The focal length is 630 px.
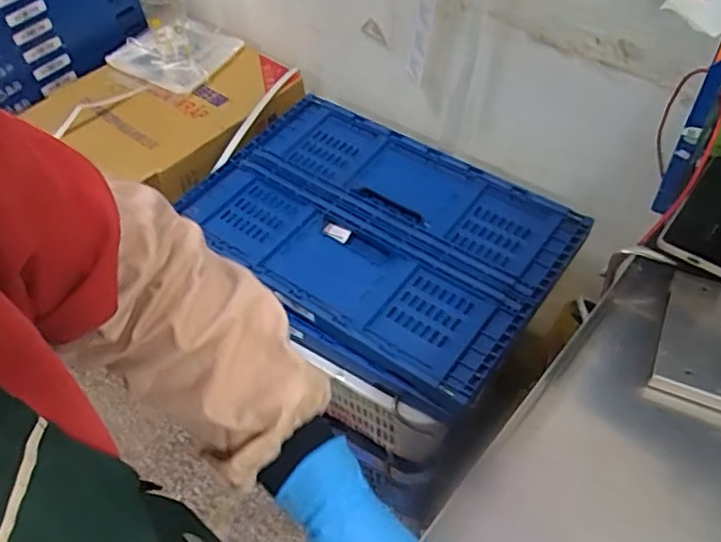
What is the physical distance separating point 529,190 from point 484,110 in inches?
6.20

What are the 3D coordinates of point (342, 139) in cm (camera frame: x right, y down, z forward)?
(-3.2, -24.1, 114.8)

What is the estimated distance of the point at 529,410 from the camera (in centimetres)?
60.8

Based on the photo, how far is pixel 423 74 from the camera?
3.605ft

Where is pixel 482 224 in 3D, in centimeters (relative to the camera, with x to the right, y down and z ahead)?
(19.7, -7.5, 101.6)

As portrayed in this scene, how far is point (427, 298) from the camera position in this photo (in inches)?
36.90

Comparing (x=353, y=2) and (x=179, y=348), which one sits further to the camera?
(x=353, y=2)

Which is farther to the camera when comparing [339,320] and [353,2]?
[353,2]

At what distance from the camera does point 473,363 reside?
85.8 centimetres

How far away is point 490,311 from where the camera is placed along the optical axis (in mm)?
914

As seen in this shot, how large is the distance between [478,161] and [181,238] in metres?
0.792

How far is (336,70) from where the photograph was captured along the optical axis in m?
1.225

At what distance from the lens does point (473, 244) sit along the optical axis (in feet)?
3.293

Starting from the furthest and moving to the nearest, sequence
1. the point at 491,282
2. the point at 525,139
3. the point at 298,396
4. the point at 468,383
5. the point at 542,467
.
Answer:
the point at 525,139
the point at 491,282
the point at 468,383
the point at 542,467
the point at 298,396

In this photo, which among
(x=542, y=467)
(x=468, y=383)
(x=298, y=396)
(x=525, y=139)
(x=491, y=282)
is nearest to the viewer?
(x=298, y=396)

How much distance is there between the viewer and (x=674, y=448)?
57.6cm

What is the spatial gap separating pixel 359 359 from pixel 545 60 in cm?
52.1

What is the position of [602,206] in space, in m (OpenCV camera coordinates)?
(0.394, -0.104, 1.020)

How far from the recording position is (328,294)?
941 mm

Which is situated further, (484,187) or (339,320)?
(484,187)

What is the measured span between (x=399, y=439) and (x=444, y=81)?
0.612 meters

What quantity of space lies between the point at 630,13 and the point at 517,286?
392 millimetres

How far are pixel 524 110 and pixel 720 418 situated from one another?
58.6 cm
